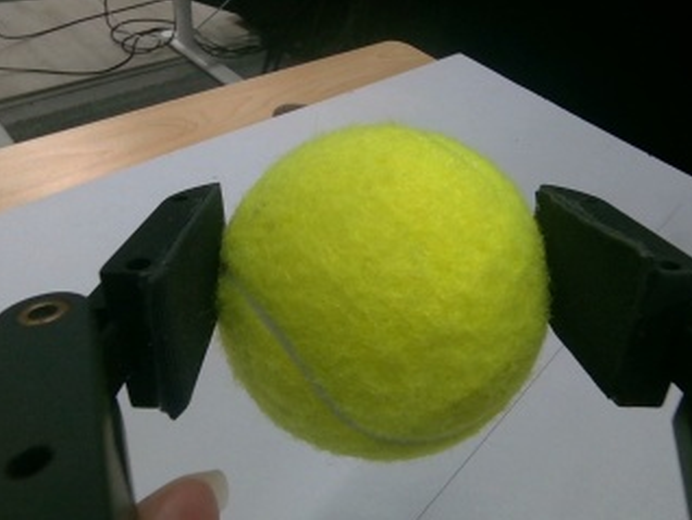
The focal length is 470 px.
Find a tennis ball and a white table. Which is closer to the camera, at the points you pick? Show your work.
Tennis ball: at (381, 290), depth ≈ 8.2 cm
White table: at (18, 281), depth ≈ 26.1 cm
Compare the depths: 8.2 < 26.1
Answer: tennis ball
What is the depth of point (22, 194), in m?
0.342
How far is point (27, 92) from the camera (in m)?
1.527
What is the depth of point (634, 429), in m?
0.260
